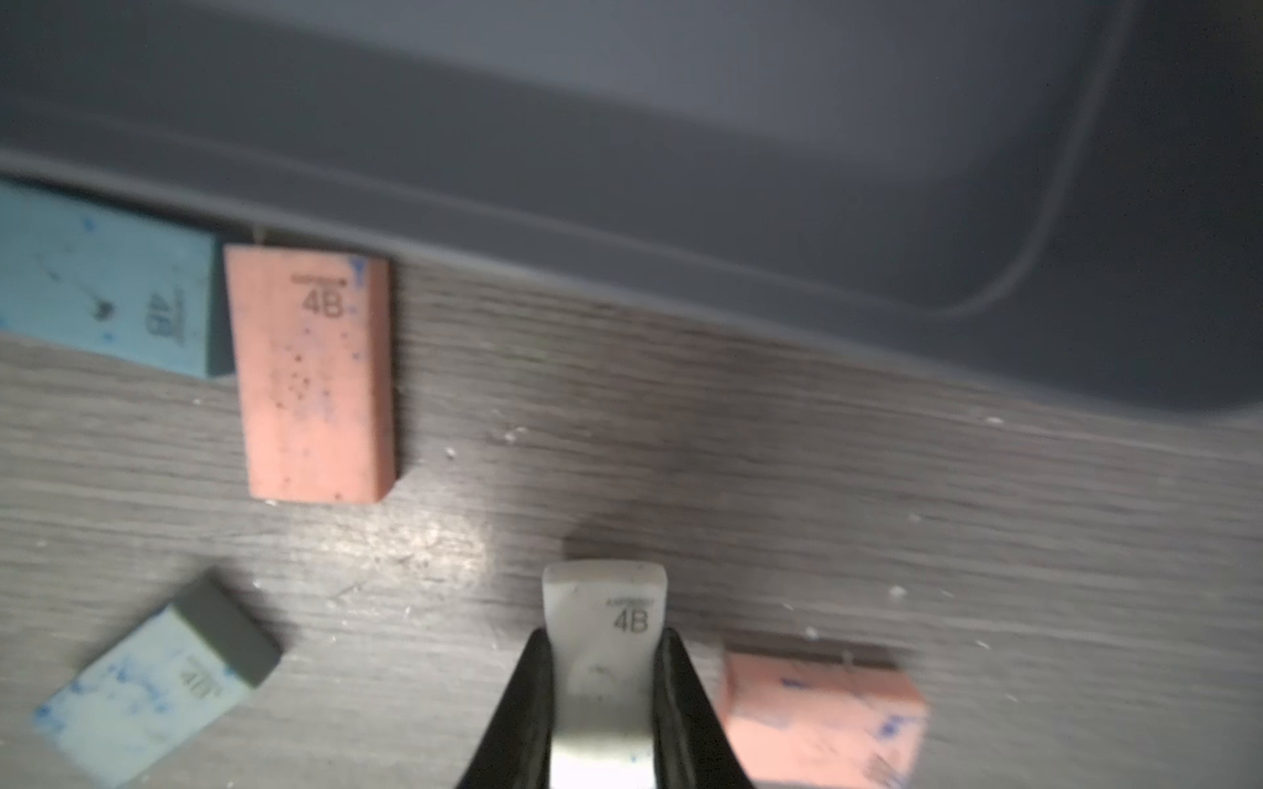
Based on the photo, the length of the pink eraser at x=309, y=302 is estimated at 1.7in.
Between the pink eraser at x=309, y=302 and the blue eraser at x=112, y=281, the distance is 1.3in.
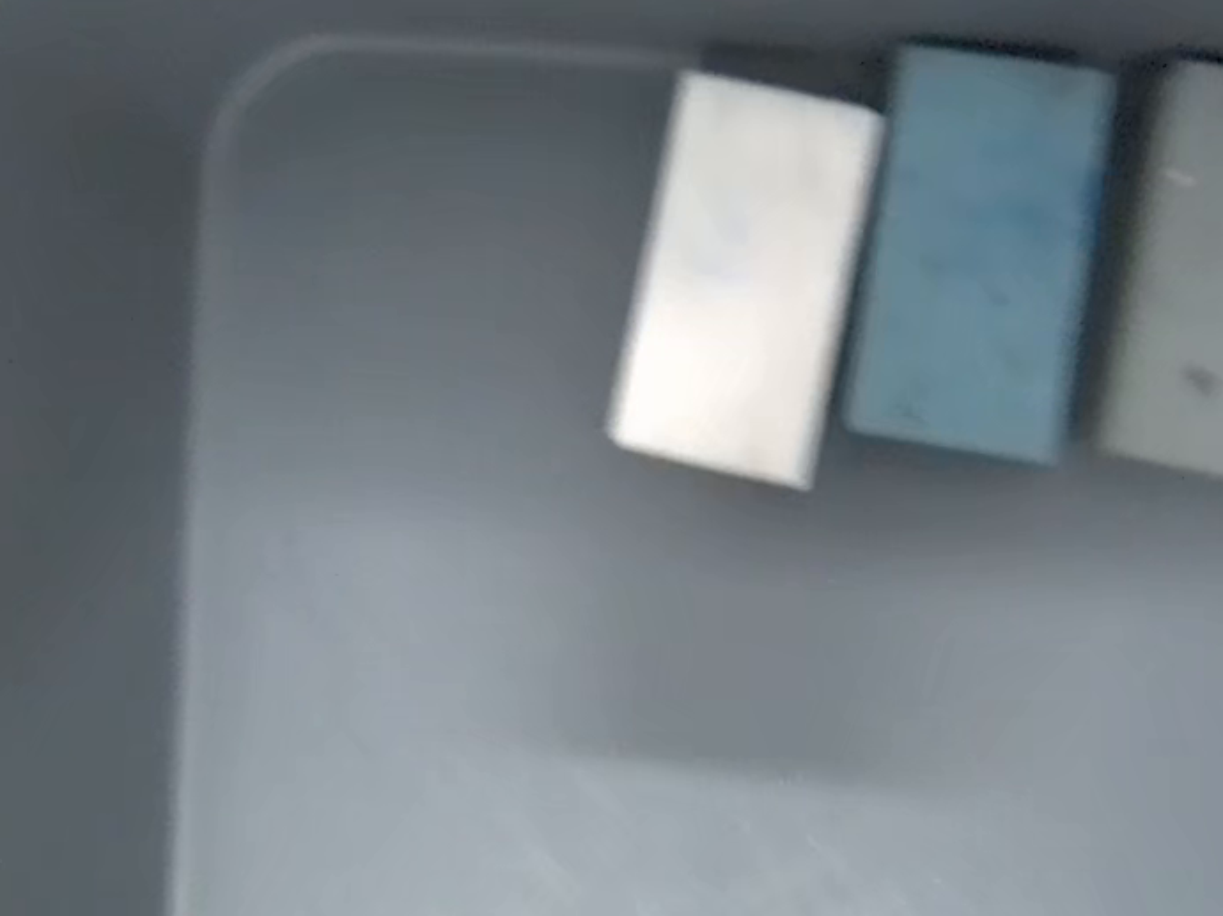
Between the blue eraser at x=995, y=130 and the white eraser at x=770, y=160, the distance is 1.1in.
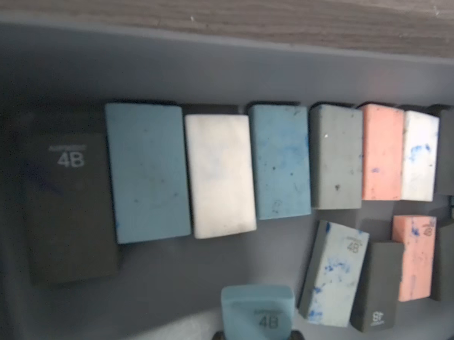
Between the small light-blue eraser at x=258, y=308 and the blue eraser at x=146, y=139, the distance is 2.6in.
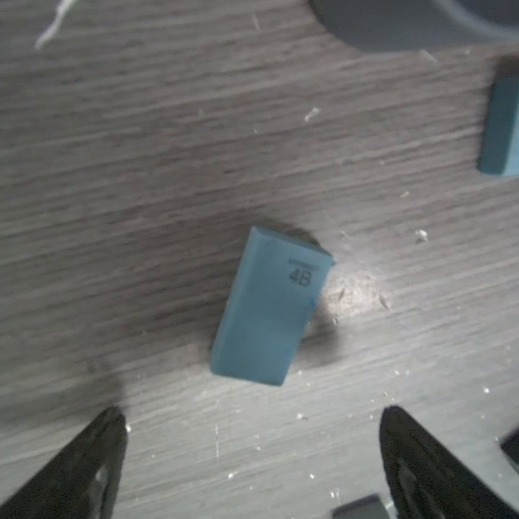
Between the grey eraser at x=362, y=517 and the blue eraser at x=282, y=272, the distance is 5.0in.
